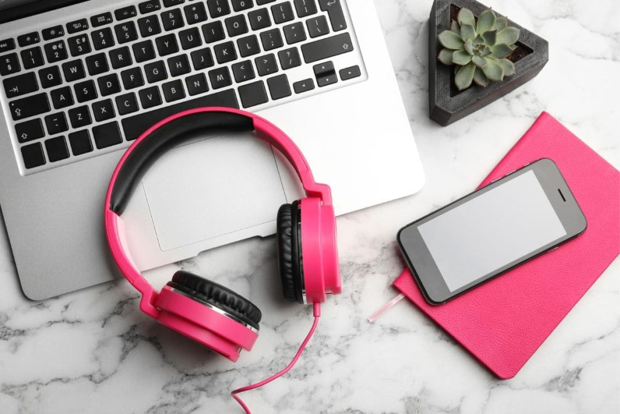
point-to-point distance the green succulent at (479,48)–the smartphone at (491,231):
14.4 cm
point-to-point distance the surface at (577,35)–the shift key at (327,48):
21.9 cm
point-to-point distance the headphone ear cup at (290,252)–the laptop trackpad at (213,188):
8.8 cm
